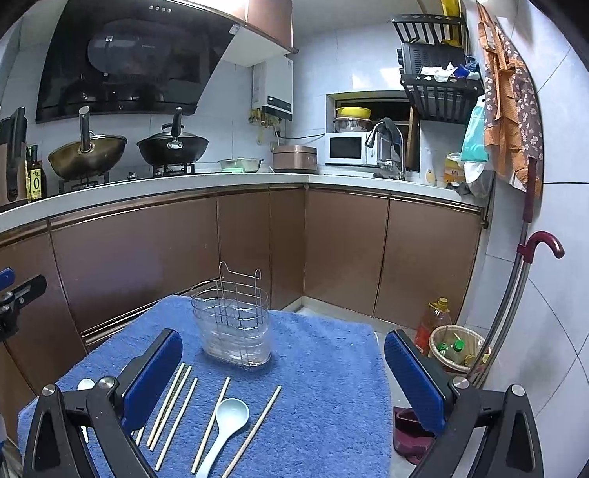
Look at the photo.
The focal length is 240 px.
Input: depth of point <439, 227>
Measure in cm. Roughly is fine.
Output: Looks like 93 cm.
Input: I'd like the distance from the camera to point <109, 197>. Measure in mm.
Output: The depth is 481 mm.
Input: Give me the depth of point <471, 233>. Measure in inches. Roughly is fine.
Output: Point <471, 233> sits about 33 in away.
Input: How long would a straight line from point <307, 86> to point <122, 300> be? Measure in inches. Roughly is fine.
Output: The distance is about 76 in.
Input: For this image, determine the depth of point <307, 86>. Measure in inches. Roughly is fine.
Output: Around 66 in.
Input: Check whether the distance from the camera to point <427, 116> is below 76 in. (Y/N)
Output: Y
